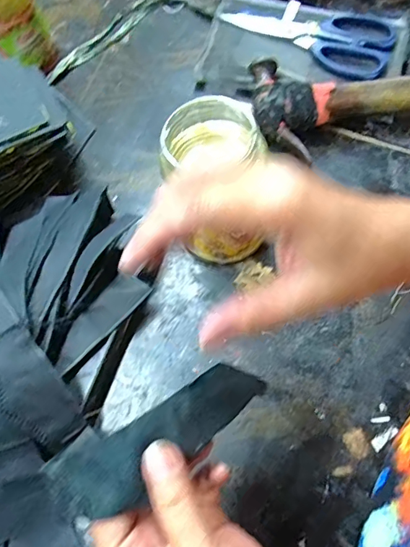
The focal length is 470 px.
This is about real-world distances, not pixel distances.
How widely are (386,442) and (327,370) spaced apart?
7.0 centimetres

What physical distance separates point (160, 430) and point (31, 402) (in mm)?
141

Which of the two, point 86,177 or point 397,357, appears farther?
point 86,177

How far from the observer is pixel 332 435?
1.185ft

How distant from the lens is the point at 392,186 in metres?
0.44

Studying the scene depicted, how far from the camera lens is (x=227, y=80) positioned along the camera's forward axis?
497mm

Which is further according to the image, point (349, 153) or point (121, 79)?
point (121, 79)

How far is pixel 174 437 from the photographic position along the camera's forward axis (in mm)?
250

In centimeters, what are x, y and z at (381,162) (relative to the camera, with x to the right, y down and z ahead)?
(17.2, -10.8, 44.9)

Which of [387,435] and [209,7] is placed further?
[209,7]

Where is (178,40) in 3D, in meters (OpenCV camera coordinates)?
(-0.028, -0.258, 0.533)

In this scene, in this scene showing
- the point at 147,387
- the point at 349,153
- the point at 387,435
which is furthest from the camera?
the point at 349,153

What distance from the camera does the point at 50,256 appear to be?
388 mm

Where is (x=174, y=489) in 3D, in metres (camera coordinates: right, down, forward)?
(-0.015, 0.109, 0.237)

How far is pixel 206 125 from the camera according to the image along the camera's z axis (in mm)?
375

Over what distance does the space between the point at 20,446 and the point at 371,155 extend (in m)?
0.40

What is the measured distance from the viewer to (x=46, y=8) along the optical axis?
580 millimetres

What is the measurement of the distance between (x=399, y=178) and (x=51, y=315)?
335 mm

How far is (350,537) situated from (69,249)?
1.005ft

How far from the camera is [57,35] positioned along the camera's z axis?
561 mm

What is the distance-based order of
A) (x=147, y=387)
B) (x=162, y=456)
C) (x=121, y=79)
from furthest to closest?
(x=121, y=79) → (x=147, y=387) → (x=162, y=456)

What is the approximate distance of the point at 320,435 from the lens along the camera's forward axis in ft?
1.19

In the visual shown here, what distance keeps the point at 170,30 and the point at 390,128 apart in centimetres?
27.0
